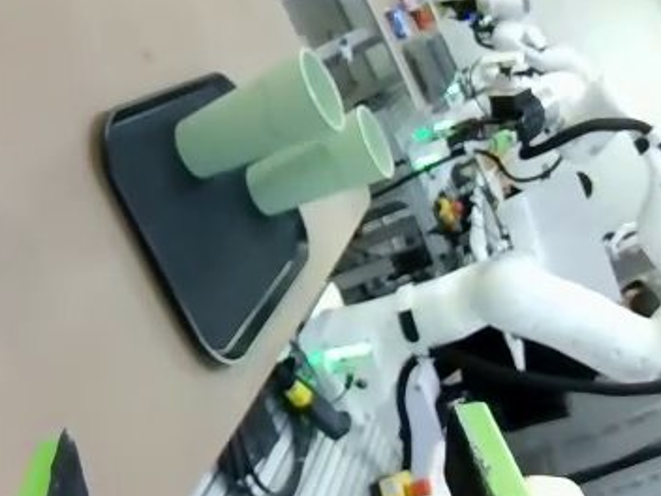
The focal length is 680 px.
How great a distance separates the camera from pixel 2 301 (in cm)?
41.2

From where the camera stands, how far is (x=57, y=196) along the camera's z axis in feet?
1.619

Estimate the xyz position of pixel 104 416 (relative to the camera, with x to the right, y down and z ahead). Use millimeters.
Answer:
(-160, 124, 467)

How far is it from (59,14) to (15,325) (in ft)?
1.013

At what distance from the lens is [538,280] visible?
1056 millimetres

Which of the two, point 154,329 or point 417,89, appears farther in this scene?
point 417,89

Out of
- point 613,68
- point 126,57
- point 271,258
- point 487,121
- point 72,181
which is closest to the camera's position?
point 72,181

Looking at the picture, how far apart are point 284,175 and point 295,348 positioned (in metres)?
0.424

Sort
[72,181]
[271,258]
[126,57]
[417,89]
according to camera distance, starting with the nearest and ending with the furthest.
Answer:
[72,181], [126,57], [271,258], [417,89]

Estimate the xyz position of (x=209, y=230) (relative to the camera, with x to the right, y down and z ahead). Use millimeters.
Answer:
(-123, -18, 687)

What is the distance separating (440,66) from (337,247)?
171.4 cm

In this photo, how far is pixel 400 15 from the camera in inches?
98.26

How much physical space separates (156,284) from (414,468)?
0.916m

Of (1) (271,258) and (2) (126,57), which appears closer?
(2) (126,57)

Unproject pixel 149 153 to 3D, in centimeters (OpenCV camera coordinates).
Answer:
(-17.2, -9.0, 63.1)

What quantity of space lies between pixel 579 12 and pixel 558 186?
295.7 cm

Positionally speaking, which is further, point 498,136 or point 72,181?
point 498,136

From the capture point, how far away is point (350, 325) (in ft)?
3.859

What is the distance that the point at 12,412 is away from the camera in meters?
0.389

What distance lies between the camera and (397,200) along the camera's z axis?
2808 mm

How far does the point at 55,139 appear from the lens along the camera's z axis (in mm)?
510

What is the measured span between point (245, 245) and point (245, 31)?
0.391 m

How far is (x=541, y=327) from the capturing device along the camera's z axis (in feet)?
3.423
